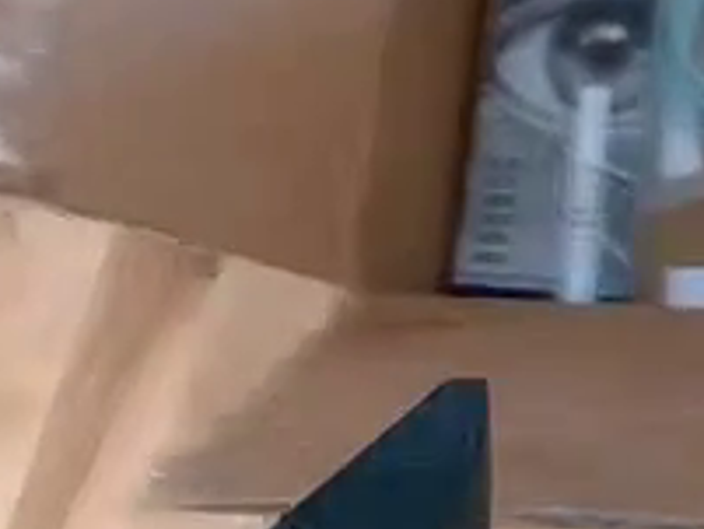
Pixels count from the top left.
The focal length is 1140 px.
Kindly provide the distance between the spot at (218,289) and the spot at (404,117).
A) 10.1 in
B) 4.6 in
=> B
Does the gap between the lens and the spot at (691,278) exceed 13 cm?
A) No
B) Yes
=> B
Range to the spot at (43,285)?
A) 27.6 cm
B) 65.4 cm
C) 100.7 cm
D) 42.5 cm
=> D
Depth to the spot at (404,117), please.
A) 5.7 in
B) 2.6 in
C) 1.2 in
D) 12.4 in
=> D
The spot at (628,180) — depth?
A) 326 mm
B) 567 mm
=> A
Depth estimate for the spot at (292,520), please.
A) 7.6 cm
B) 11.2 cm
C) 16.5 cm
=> A
